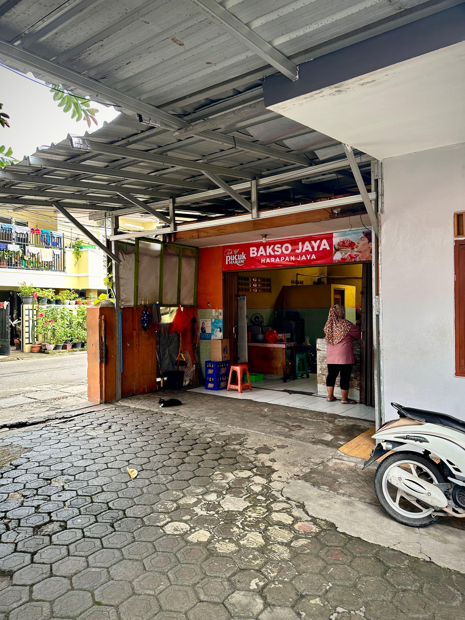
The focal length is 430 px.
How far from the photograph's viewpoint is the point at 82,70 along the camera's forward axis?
2.97 meters

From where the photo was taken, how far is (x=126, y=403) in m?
7.59

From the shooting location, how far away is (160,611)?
2439 mm

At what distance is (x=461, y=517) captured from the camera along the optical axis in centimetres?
330

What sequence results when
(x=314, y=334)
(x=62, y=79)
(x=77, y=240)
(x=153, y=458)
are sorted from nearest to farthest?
(x=62, y=79) → (x=153, y=458) → (x=314, y=334) → (x=77, y=240)

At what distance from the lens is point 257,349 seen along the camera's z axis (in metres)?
10.1

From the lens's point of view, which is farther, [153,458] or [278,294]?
[278,294]

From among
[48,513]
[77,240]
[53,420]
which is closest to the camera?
[48,513]

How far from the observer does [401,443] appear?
3.51 m

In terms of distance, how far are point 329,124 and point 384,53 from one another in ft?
2.85

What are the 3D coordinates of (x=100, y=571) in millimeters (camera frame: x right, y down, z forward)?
(-863, 1714, 2820)

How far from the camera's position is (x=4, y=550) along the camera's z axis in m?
3.10

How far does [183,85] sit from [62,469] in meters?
3.92

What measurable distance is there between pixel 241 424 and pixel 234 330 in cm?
344

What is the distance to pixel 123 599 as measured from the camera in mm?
2545

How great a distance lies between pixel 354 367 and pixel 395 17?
19.4ft

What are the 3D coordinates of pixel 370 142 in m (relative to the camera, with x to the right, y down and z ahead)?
(1.27, -1.54, 3.96)

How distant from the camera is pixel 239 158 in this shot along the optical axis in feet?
17.1

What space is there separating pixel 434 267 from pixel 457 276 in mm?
227

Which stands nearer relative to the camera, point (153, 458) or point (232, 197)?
point (153, 458)

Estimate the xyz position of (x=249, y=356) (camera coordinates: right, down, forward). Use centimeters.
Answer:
(42, 110, 1026)

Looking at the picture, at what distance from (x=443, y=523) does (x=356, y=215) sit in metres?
4.24

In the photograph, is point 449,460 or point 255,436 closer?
point 449,460
